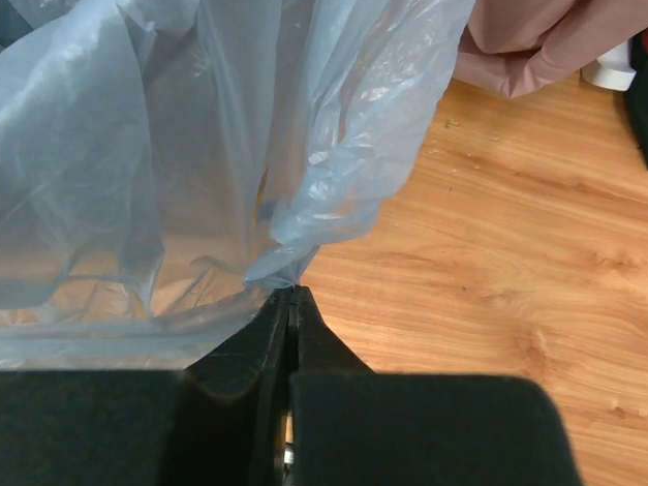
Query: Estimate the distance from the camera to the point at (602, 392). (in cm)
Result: 36.7 cm
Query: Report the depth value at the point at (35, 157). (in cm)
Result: 14.4 cm
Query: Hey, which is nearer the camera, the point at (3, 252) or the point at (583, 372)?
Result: The point at (3, 252)
